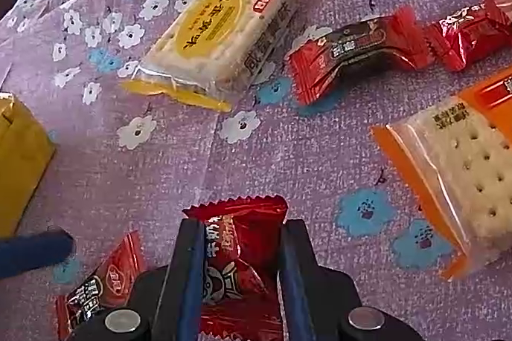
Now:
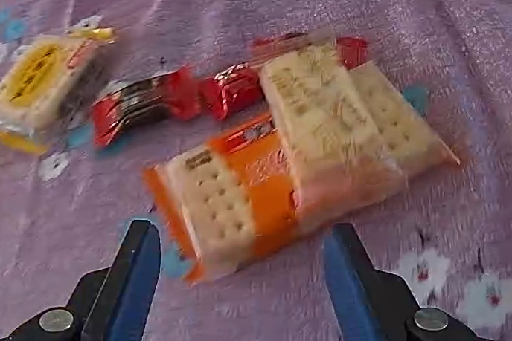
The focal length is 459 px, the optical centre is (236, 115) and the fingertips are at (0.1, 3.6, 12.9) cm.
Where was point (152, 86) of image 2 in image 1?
[369, 29]
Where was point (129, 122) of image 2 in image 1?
[343, 73]
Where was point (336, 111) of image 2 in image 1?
out of view
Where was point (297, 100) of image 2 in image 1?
out of view
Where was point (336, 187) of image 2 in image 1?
out of view
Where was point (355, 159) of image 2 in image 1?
out of view
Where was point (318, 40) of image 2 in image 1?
out of view
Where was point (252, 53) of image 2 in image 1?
out of view
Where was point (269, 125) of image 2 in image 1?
out of view
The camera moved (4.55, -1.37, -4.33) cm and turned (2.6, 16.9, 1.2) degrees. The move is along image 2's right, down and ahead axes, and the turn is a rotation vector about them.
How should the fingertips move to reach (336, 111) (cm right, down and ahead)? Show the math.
Same point in image 1: out of view, so can't triangulate
Depth ≈ 18.8 cm
Right of the camera = (x - centre x) · depth / focal length = (336 - 236) · 18.8 / 459 = 4.1 cm
Down from the camera = (y - centre y) · depth / focal length = (111 - 115) · 18.8 / 459 = -0.2 cm
Offset = (right, down, depth) - fingertips = (4.1, -0.2, 18.8) - (0.1, 3.6, 12.9) = (4.0, -3.8, 5.9) cm
Is that point where the fingertips would close? no
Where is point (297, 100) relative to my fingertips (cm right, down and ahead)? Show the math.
Same point in image 1: out of view, so can't triangulate
Depth ≈ 19.8 cm
Right of the camera = (x - centre x) · depth / focal length = (297 - 236) · 19.8 / 459 = 2.6 cm
Down from the camera = (y - centre y) · depth / focal length = (100 - 115) · 19.8 / 459 = -0.6 cm
Offset = (right, down, depth) - fingertips = (2.6, -0.6, 19.8) - (0.1, 3.6, 12.9) = (2.5, -4.2, 6.9) cm
Is that point where the fingertips would close? no
